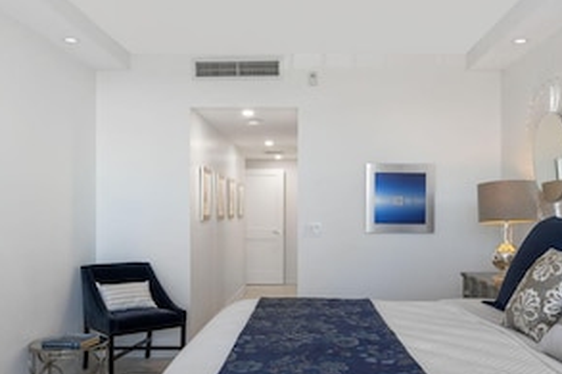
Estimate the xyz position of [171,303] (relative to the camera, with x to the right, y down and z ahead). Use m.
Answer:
(-0.87, 0.96, 4.65)

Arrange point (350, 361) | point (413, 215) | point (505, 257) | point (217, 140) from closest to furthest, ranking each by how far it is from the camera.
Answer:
point (350, 361)
point (505, 257)
point (413, 215)
point (217, 140)

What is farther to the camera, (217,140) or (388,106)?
(217,140)

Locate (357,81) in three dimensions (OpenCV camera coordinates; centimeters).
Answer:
(67, -88, 496)

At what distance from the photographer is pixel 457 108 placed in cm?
485

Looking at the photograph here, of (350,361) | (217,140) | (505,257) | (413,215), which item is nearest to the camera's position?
(350,361)

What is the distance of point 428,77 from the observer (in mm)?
4901

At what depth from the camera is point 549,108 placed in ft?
12.5

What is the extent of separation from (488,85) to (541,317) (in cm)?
326

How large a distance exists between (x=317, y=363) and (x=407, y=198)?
3.34 m

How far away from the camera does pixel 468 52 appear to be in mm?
4755

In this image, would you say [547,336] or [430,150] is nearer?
[547,336]

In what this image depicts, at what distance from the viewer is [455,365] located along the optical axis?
1.65m

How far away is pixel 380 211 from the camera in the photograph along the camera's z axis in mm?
4849

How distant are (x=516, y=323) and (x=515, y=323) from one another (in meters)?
0.02

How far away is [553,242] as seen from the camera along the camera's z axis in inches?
91.6

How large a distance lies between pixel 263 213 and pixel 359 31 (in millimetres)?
5972

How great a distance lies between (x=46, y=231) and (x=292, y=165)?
6090 millimetres

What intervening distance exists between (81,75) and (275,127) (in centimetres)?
237

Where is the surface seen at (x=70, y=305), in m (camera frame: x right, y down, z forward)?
(-1.57, 0.91, 4.38)

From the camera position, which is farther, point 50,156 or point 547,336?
point 50,156

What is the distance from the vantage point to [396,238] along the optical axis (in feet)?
15.9

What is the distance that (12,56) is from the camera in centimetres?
376
